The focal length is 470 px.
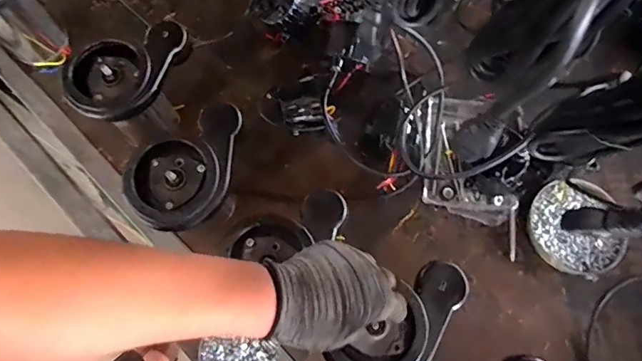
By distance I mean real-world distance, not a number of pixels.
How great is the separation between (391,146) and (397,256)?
170 millimetres

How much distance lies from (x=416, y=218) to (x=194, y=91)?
42.2cm

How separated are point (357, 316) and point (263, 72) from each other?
1.619 ft

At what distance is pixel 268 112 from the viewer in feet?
2.413

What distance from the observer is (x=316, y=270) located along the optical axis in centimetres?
43.1

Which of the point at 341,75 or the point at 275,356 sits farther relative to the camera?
the point at 341,75

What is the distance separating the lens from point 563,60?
0.192 meters

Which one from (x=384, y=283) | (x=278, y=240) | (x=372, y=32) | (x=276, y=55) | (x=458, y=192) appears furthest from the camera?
(x=276, y=55)

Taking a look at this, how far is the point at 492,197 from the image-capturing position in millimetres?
723

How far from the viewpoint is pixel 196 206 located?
54.8cm

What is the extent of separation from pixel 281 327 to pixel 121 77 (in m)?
0.416

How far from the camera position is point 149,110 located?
0.737 m

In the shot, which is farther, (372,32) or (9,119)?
(9,119)

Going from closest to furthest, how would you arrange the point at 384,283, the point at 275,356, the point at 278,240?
the point at 384,283 → the point at 278,240 → the point at 275,356

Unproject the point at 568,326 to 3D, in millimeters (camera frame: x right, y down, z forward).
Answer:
(359, 210, 690)

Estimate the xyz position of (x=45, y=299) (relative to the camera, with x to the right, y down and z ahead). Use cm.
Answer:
(-18.8, 8.0, 33.0)

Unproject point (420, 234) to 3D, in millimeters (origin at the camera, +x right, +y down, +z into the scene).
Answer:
(153, 82, 728)

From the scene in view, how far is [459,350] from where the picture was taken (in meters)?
0.686

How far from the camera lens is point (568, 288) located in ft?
2.283

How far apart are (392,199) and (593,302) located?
32.1 cm

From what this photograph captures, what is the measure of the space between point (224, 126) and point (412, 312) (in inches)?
12.11

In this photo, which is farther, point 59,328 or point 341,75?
point 341,75

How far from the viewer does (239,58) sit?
2.633ft
